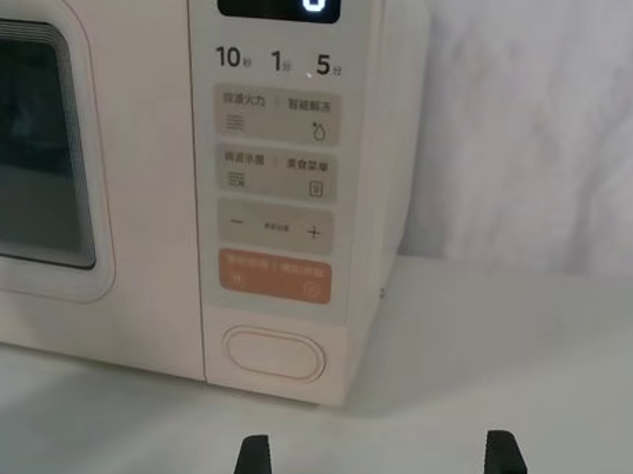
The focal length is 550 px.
Q1. How far away does the spot at <54, 243> sit from the point where this was shot? I need it in meters. Tell me briefly.
A1. Depth: 0.309 m.

Q2. What's the distance to the button seen at <273, 353> from the camera position? I need it in meters. Tell me briefly.
A2. About 0.291 m from the camera.

Q3. Tell me the distance from the viewpoint to the orange key seen at <273, 276>. I need it in meters. Tell me briefly.
A3. 0.274 m.

Q4. Give the depth of the spot at <279, 350> relative to the camera. I need it in meters. Answer in a sentence.
A4. Its depth is about 0.289 m.

Q5. Work out how far the spot at <55, 62> is from the camera's viewpoint. I need it in meters. Answer in a sentence.
A5. The camera is 0.267 m from the spot at <55, 62>.

Q6. In terms of distance from the camera, does the spot at <191, 438> exceed the spot at <269, 35>? Reply YES or NO.
A6. YES

Q7. Estimate the distance between the camera and the spot at <521, 334>. I need it in meters. Tell me briefly.
A7. Somewhere near 0.402 m.

Q8. What distance separates the orange key seen at <273, 276> from the button seen at <273, 353>? I need it in meters. Tell me briefly.
A8. Around 0.046 m.

